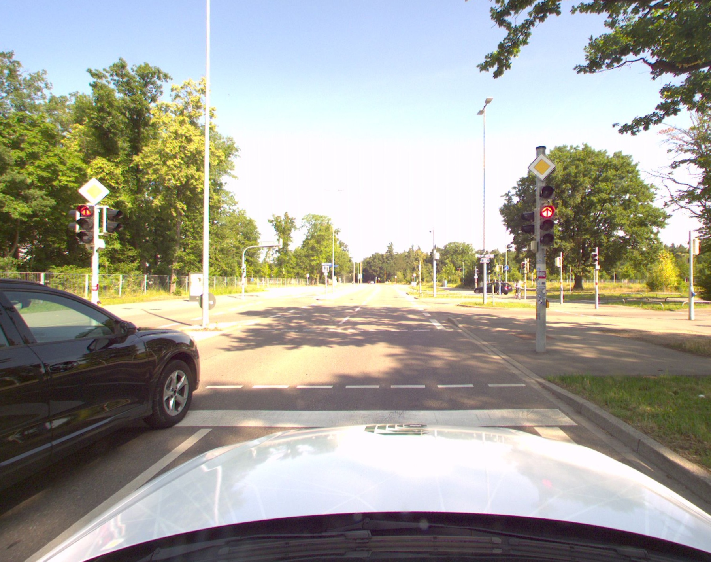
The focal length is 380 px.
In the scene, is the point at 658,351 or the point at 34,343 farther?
the point at 658,351

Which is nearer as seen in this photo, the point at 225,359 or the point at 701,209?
the point at 225,359

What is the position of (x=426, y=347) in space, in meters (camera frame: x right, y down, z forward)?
(1.62, 1.47, 8.48)

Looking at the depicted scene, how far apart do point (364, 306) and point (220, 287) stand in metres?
34.4

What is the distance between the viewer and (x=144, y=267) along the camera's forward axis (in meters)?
39.8

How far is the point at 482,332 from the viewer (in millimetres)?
10837

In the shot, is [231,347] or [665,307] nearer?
[231,347]

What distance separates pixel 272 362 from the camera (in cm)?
741

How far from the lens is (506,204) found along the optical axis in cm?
5390

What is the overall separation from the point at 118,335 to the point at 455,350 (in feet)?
20.5

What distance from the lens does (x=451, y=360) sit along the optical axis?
7.03 metres

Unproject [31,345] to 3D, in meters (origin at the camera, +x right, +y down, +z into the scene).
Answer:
(-2.22, 0.44, 2.88)

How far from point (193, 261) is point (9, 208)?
80.2 feet

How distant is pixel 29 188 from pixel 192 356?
32.5 metres

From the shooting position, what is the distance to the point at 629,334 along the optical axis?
9711 millimetres

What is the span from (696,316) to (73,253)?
41796 mm

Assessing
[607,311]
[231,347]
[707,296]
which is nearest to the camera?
[231,347]

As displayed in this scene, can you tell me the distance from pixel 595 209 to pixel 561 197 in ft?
14.2

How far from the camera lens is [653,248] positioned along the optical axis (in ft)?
142

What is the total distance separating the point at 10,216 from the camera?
91.1ft

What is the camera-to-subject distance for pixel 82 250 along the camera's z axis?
111ft

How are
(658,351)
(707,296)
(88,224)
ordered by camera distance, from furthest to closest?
(88,224)
(707,296)
(658,351)

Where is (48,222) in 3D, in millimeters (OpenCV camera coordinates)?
(-22441, -4297, 30506)
